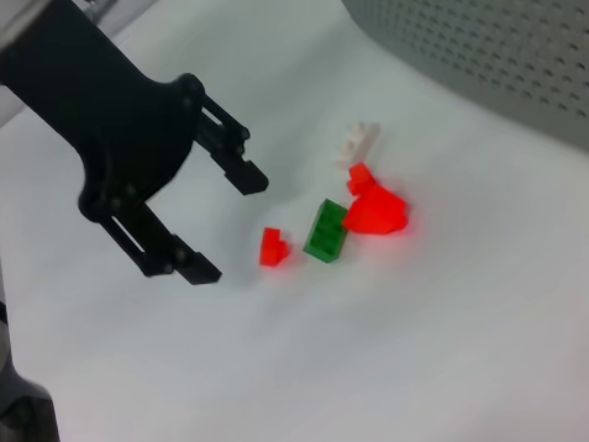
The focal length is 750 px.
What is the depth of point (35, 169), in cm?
68.7
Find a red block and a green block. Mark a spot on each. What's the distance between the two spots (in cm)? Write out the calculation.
Red block: pixel (273, 251), depth: about 41.3 cm
Green block: pixel (326, 238), depth: about 39.8 cm
Gap across the image: about 2.9 cm
Depth gap = 41.3 - 39.8 = 1.5 cm
Total distance = sqrt(gap across the image^2 + depth gap^2) = sqrt(2.9^2 + 1.5^2) = 3.3 cm
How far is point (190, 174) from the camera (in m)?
0.537
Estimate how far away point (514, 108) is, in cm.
37.2
